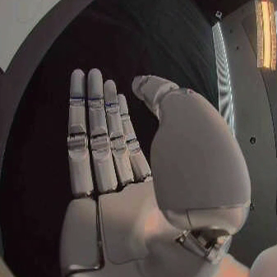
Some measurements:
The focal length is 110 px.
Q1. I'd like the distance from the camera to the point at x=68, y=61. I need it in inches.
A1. 9.8

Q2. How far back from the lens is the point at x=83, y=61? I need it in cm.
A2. 26.8

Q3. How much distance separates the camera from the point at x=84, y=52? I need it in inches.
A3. 10.5

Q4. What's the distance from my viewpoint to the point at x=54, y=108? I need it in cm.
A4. 23.5

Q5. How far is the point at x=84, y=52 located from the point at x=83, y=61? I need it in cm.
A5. 2.3

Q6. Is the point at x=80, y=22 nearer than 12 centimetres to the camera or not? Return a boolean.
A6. false

